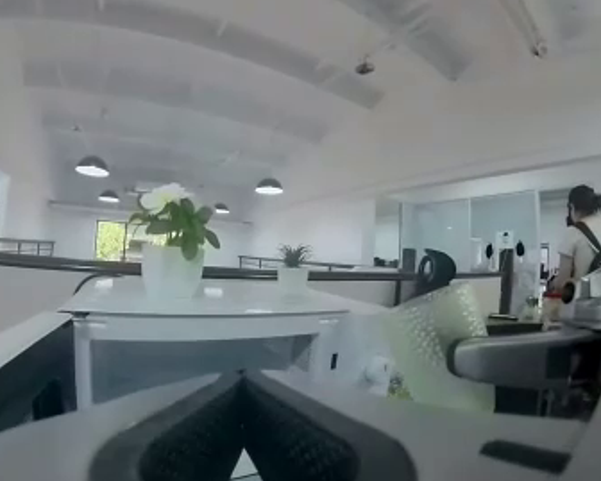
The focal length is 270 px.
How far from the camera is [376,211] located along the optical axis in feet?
17.570

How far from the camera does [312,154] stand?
535.7cm

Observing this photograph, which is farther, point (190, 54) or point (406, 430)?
point (190, 54)

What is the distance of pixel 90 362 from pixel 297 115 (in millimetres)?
4721

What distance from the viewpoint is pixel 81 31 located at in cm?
202.8

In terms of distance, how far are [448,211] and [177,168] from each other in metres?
5.385

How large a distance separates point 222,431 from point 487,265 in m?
5.076

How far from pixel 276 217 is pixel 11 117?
5355 mm

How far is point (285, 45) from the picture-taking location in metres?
2.968

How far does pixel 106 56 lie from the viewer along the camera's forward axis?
2.506m

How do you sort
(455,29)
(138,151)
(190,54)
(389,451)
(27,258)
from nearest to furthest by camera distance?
1. (389,451)
2. (27,258)
3. (455,29)
4. (190,54)
5. (138,151)

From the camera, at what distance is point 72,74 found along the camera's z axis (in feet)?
8.329

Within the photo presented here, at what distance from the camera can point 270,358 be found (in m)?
0.450

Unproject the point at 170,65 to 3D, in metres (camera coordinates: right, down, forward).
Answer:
(-1.651, -2.409, 2.962)

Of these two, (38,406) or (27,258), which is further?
(27,258)

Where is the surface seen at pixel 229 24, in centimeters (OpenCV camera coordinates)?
(-70.0, -252.8, 254.7)

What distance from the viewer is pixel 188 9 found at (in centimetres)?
224.9

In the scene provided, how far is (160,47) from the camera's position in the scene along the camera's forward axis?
2.648 m

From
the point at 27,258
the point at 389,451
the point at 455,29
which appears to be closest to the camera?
the point at 389,451

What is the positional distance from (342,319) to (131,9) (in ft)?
12.041

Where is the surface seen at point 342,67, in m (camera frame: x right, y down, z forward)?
(0.650, -2.315, 3.332)

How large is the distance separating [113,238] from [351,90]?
515.0cm

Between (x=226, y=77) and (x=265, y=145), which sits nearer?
(x=226, y=77)
